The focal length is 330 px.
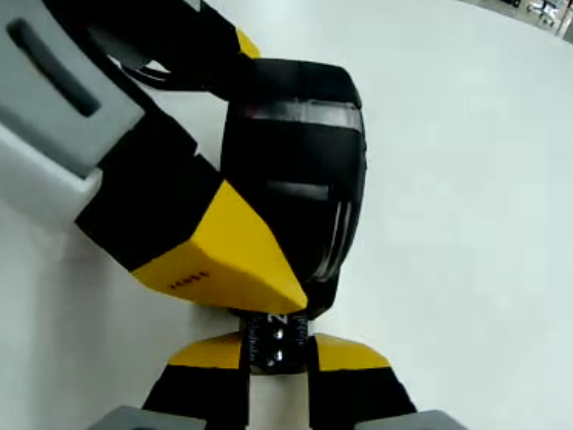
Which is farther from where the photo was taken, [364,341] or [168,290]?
[364,341]

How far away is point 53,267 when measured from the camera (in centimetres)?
14.0

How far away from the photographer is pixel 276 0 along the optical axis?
336 mm

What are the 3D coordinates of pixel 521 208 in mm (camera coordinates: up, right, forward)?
(0, 165, 187)

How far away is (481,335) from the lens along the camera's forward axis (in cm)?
14.0

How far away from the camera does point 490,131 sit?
229 millimetres

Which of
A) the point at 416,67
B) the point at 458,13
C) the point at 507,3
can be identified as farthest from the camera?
the point at 507,3

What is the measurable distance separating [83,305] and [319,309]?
4.41 inches

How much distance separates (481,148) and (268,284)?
0.216 meters

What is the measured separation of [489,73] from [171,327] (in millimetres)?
381

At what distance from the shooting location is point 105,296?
137 mm

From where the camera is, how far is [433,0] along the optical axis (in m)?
0.417

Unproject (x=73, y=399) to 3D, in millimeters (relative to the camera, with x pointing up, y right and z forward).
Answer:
(-88, -95, 107)

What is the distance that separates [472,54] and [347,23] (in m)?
0.159

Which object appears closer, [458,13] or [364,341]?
[364,341]

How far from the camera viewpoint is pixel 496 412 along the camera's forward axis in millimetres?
117

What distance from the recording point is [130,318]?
13.4 cm

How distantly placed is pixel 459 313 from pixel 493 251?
0.162ft

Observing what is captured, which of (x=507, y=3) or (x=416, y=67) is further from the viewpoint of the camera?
(x=507, y=3)

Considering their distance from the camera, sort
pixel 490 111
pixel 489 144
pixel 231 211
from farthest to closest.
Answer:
pixel 490 111, pixel 489 144, pixel 231 211

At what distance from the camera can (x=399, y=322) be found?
0.470 ft

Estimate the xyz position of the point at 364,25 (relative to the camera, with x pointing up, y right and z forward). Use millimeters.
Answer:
(210, 89, 313)

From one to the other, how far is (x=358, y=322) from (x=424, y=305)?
3.6 centimetres
